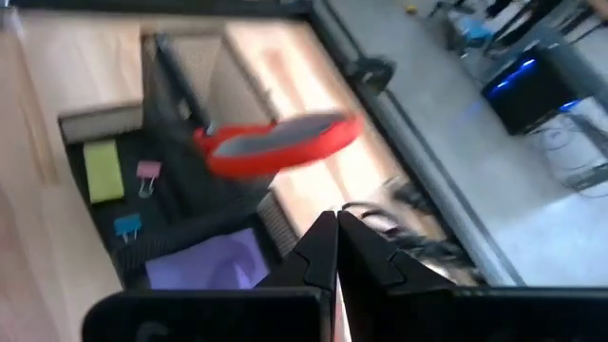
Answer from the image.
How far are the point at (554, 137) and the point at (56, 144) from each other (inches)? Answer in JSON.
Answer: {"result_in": 130.8}
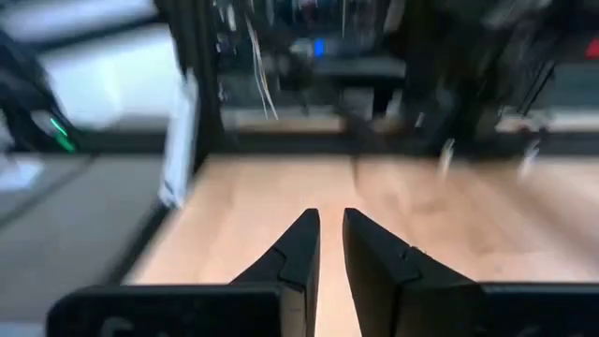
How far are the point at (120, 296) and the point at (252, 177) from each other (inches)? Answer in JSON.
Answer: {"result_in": 12.4}
